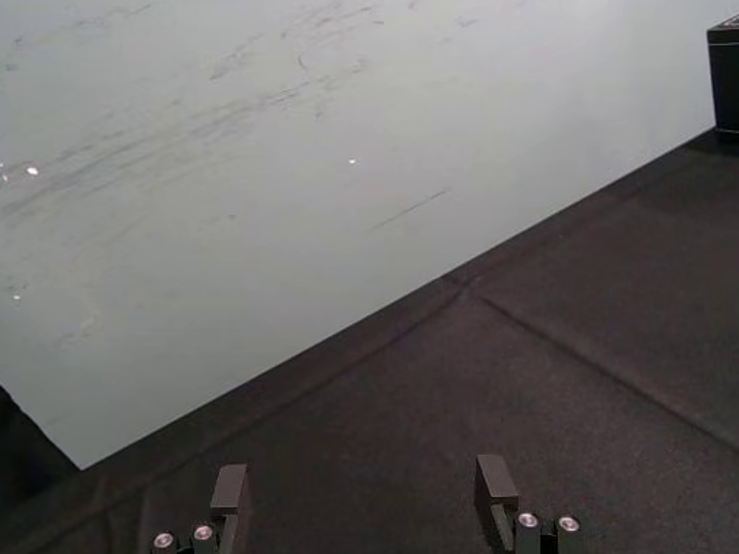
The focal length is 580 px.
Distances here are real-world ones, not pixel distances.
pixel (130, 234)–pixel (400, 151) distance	31.9 cm
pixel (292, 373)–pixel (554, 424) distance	24.6 cm
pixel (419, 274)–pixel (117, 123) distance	38.6 cm
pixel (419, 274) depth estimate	72.1 cm
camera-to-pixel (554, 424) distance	35.3 cm
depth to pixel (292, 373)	52.2 cm
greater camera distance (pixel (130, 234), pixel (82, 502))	Pixel (130, 234)
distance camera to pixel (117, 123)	59.8 cm
